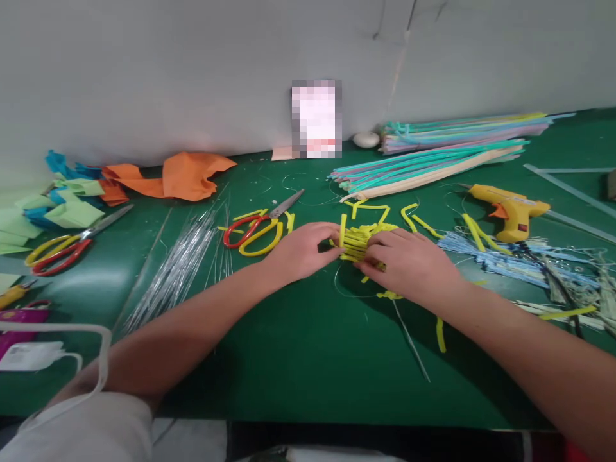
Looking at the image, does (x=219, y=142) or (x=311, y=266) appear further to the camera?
(x=219, y=142)

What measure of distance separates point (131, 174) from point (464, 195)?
2.261 ft

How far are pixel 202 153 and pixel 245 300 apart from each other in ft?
1.567

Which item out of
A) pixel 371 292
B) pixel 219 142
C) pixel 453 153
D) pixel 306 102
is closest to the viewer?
pixel 371 292

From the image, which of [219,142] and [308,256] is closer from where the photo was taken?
[308,256]

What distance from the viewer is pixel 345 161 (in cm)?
44.6

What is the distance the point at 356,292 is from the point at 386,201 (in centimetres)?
21.1

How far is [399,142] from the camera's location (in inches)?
15.89

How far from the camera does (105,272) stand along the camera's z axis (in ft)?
1.214

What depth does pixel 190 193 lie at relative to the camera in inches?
16.67

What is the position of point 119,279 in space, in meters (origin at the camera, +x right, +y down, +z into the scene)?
(-0.334, 0.114, 0.357)

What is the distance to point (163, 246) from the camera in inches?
15.07

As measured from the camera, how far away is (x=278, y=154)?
1.572 feet

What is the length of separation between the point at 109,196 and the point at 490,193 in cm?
77.1

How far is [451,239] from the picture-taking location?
29.9 cm

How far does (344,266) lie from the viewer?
0.294 metres

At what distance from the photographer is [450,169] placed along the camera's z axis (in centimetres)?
34.4

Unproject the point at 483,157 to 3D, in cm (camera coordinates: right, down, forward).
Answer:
(29.9, -16.5, 34.5)

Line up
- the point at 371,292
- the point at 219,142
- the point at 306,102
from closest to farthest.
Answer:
1. the point at 371,292
2. the point at 306,102
3. the point at 219,142

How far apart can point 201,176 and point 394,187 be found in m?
0.414

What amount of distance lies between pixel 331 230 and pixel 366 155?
0.293 metres

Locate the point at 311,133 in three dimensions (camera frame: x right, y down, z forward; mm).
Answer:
(7, -259, 409)
